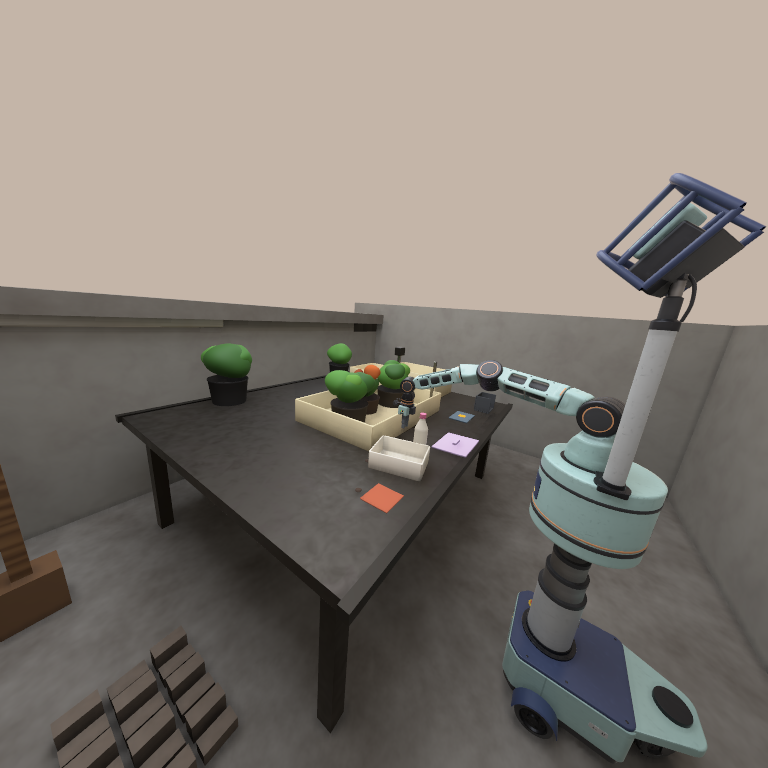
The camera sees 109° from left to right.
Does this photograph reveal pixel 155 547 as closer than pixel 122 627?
No

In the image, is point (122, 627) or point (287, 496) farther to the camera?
point (122, 627)

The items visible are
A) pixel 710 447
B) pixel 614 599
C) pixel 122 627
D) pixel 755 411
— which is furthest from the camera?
pixel 710 447

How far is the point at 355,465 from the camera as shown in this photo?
1.322 metres

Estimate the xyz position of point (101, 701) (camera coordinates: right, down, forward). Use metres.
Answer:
(-0.992, 1.115, 0.959)

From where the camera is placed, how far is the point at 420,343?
3.748 metres

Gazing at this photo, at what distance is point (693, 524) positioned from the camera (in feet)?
6.857

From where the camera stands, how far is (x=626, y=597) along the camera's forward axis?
157.7 cm

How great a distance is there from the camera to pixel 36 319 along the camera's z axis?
1473mm

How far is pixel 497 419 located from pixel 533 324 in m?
1.477

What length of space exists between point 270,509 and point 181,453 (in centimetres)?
64.5

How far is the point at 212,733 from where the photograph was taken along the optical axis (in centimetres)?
92.6

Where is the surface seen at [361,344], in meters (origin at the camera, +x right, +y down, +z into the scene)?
(-0.320, -0.562, 3.888)

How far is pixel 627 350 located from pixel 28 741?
4.135 metres

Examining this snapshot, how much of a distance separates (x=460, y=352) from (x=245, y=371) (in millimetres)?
2493

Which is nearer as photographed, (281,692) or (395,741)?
(395,741)

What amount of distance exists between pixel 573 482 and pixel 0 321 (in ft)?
8.748

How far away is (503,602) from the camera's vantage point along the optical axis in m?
1.491

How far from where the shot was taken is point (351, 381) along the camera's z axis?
1631mm

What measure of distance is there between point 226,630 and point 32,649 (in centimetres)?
75.1

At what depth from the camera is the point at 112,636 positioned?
120.5 centimetres

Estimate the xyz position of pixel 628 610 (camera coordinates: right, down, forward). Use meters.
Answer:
(1.346, 1.247, 1.504)

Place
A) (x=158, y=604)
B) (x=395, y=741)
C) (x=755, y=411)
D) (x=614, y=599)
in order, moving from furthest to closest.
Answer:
1. (x=755, y=411)
2. (x=614, y=599)
3. (x=158, y=604)
4. (x=395, y=741)
